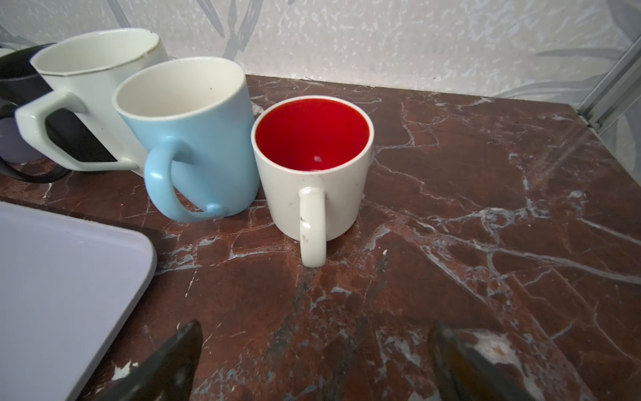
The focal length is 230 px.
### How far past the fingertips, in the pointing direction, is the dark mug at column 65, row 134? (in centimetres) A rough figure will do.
Close to 16 centimetres.

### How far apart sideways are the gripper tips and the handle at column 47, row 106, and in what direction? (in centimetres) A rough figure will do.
17 centimetres to the left, approximately.

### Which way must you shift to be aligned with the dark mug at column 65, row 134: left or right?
The dark mug at column 65, row 134? left.

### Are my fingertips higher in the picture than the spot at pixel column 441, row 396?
Yes.

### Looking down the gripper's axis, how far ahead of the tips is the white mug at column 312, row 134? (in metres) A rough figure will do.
Looks like 0.14 metres.

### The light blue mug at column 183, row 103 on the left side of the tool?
yes

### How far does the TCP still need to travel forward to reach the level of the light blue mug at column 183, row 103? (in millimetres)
Approx. 138 millimetres.

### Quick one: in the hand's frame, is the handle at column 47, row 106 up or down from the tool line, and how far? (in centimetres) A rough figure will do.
For the arm to point straight at the handle at column 47, row 106, its up/down shift in the end effector's frame is 7 centimetres up.

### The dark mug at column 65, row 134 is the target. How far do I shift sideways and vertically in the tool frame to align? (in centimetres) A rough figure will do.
The in-plane displacement from the gripper axis to the dark mug at column 65, row 134 amounts to 24 centimetres to the left and 5 centimetres up.

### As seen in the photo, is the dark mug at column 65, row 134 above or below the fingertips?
In the photo, the dark mug at column 65, row 134 is above the fingertips.

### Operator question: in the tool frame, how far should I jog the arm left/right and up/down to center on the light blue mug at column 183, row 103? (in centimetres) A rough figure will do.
Shift 11 centimetres to the left and 7 centimetres up.

